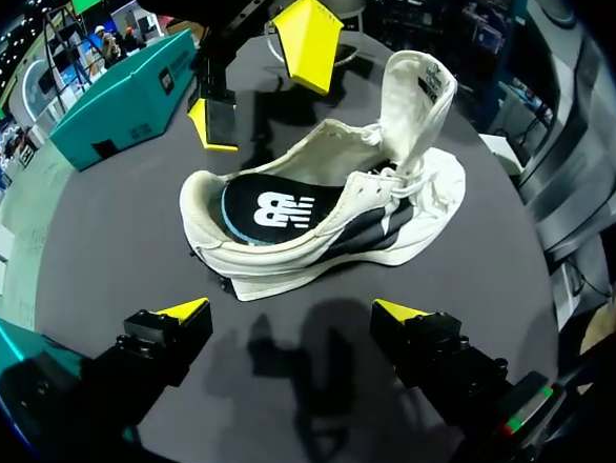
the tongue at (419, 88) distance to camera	11 centimeters
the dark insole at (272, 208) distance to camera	16 centimeters
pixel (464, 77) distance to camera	205 centimeters
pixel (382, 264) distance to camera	21 centimeters
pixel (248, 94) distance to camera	37 centimeters
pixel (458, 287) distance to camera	20 centimeters
